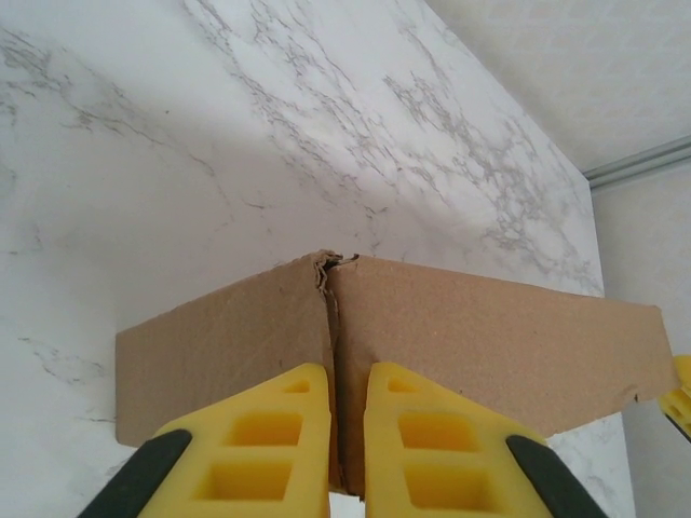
1. Is the distance from the camera to point <652, 160> smaller than the distance from the camera to point <610, 63>? (Y/N)
N
2. Which is closer to the camera if you compare point <203, 79> and point <449, 416>? Tell me briefly.
Should be point <449, 416>.
3. Need to know the nearer one: point <547, 24> or point <139, 51>. Answer in a sentence.
Point <139, 51> sits closer.
4. What's the range from the camera to point <525, 344>? (Unit: cm) Answer in a sentence.
It's roughly 14.4 cm from the lens.
5. What distance is there between point <525, 344> and point <203, 79>? (Unit: cm) Tell me briefly.
About 24.3 cm apart.
